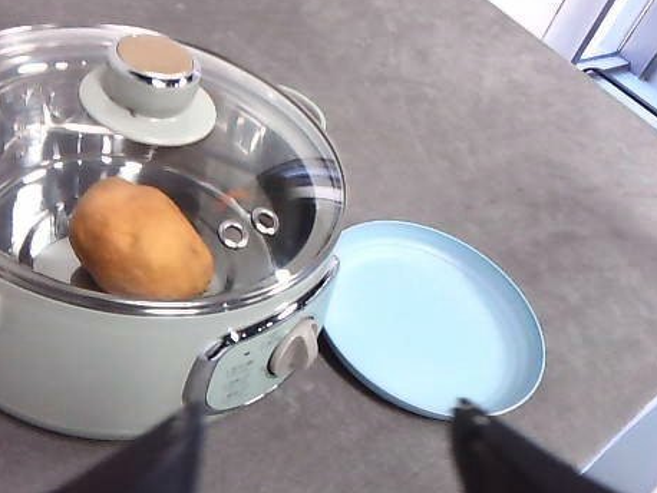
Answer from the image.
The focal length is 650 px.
Suppose a camera move to centre the orange-brown potato is too large. Which side of centre will the orange-brown potato end up on, left or right?
a. left b. right
-> b
Which side of the orange-brown potato is its near side to the gripper, right or left, as the camera sees it?
a. right b. left
-> a
